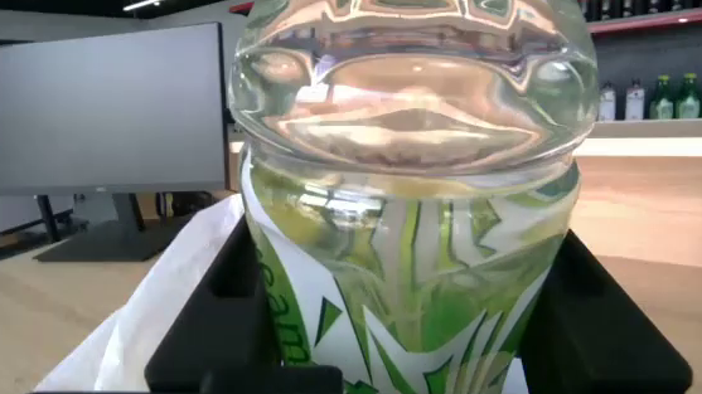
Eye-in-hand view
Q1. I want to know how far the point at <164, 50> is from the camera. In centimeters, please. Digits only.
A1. 70.5

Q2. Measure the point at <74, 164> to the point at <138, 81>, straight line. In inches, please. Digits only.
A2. 7.8

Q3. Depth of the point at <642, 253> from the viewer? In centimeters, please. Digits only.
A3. 50.4

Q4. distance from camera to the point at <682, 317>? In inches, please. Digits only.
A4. 16.1

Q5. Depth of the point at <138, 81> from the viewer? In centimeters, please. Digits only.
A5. 72.6

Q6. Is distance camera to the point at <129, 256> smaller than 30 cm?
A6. No

